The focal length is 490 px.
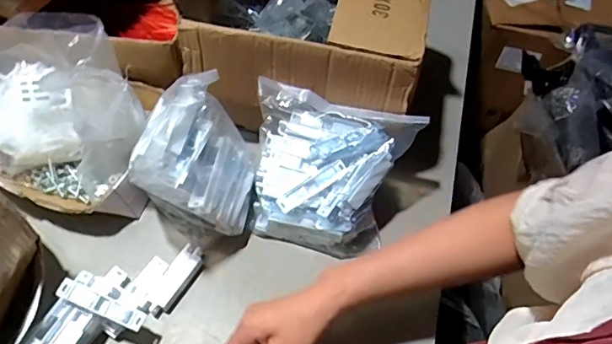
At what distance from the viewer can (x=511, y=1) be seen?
1092 mm

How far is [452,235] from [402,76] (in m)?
0.20

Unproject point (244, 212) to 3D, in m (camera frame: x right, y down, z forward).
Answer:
(-0.078, 0.051, 0.614)

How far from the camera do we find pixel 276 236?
63.6cm

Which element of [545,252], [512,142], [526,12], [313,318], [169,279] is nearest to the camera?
[545,252]

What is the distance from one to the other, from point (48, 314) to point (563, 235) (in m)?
0.50

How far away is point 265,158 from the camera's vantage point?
2.074ft

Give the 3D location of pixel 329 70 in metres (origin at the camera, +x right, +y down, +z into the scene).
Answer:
(0.028, -0.122, 0.588)

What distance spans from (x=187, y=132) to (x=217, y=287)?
19.3cm

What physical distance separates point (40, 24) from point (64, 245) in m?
0.28

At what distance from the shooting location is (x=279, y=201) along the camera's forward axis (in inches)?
23.92

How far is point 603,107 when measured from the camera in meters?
0.76

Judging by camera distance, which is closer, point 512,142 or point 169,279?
point 169,279

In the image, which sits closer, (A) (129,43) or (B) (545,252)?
(B) (545,252)

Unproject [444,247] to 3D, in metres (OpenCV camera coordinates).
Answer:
(0.138, 0.075, 0.488)

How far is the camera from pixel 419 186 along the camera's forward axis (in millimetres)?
695

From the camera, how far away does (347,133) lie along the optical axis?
625 millimetres

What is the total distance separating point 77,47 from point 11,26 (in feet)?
0.26

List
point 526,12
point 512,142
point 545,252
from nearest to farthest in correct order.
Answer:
point 545,252 < point 512,142 < point 526,12

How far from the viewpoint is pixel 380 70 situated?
0.57 metres

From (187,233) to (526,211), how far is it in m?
0.40

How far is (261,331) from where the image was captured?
47.8 cm
